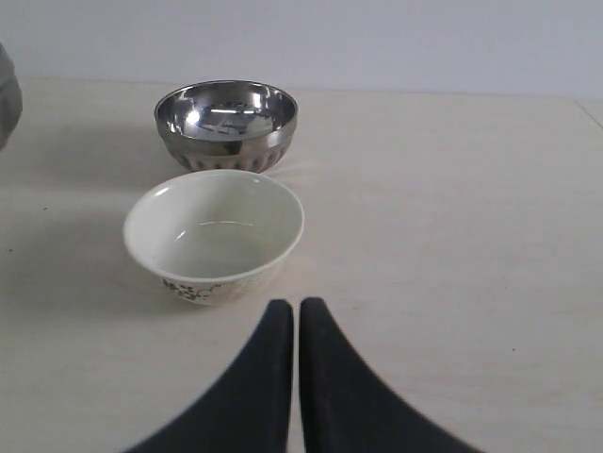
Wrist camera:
### gripper to the dimpled bowl at [226, 122]: go left or go right?
left

### how far to the white bowl at [214, 232] from the fingertips
282 mm

### How far does the arm still need to advance before the fingertips are even with the dimpled bowl at [226, 122]?
391 mm

